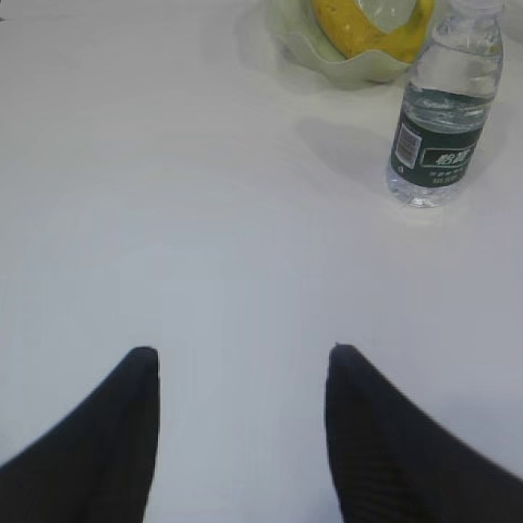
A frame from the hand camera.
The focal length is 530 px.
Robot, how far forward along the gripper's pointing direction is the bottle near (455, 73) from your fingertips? Estimated 258mm.
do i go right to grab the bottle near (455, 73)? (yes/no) yes
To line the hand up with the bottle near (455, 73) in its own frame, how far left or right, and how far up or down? It's 138mm right and 51mm up in the gripper's frame.
